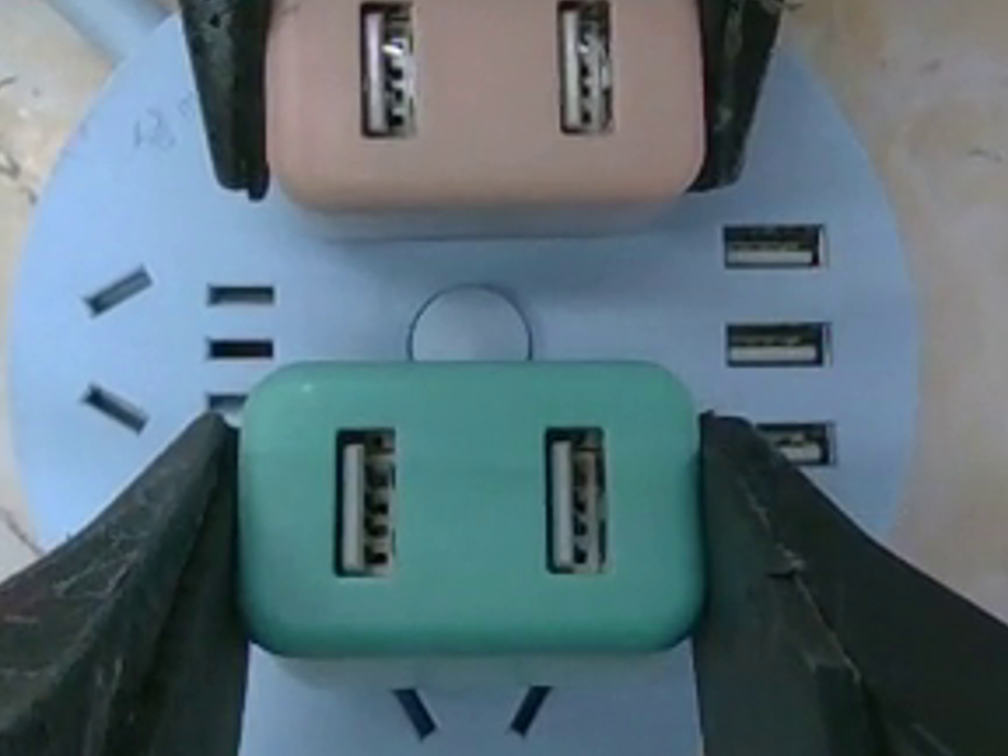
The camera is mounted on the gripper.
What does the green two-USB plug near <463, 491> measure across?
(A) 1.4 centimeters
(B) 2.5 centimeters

B

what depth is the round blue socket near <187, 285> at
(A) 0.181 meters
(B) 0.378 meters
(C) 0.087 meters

A

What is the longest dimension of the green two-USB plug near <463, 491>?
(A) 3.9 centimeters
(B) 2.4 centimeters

A

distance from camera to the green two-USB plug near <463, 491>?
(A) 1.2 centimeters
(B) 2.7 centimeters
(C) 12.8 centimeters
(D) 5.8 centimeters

C

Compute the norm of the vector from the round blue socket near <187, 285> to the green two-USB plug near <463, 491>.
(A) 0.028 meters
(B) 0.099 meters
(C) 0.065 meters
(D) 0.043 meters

C

